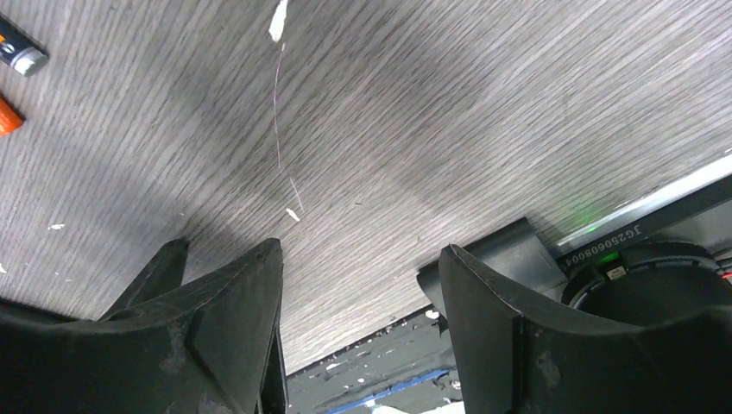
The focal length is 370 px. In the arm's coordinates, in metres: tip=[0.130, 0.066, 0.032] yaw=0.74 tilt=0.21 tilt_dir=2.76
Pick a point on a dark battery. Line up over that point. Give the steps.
Dark battery: at (22, 55)
Spot straight below the gripper: (366, 209)
Error right in the picture ≈ -0.114 m
Error up in the picture ≈ 0.068 m
Picture right, in the arm's axes = (cos(yaw), sin(yaw)) = (cos(0.74), sin(0.74)) = (0.738, 0.674)
Picture up, in the arm's axes = (-sin(yaw), cos(yaw)) = (-0.674, 0.738)
Move = error right · picture right + error up · picture up = -0.114 · (0.738, 0.674) + 0.068 · (-0.674, 0.738) = (-0.130, -0.027) m
Goal = tip + move = (0.130, 0.066) + (-0.130, -0.027) = (0.000, 0.039) m
Length of the move = √((-0.130)² + (-0.027)²) = 0.133 m
Lined up before moving (within 0.02 m)? 0.133 ≥ 0.02, so no
